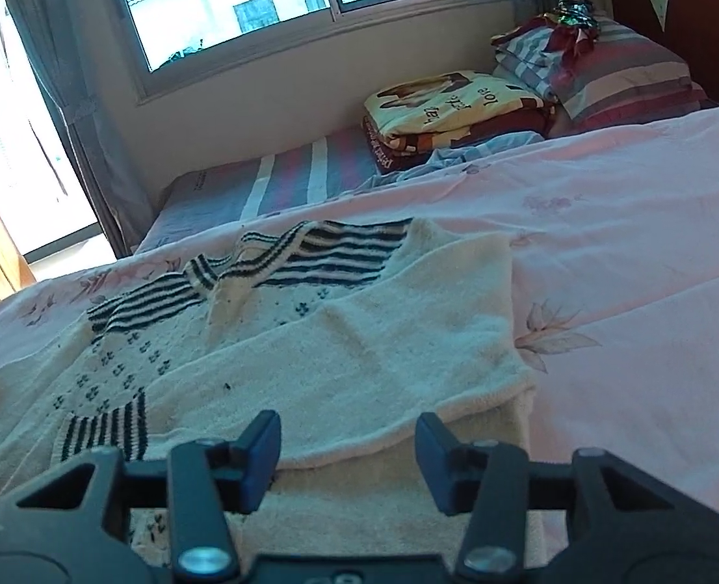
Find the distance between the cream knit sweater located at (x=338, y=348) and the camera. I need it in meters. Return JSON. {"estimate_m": 0.314}
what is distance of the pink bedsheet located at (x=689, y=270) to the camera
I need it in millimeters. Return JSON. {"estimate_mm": 292}
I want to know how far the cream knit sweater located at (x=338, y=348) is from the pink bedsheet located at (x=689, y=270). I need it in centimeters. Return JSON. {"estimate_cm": 26.0}
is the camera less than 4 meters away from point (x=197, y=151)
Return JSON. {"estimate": true}
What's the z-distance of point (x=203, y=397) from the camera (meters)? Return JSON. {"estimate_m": 0.305}
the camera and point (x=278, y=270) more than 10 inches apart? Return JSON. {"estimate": true}
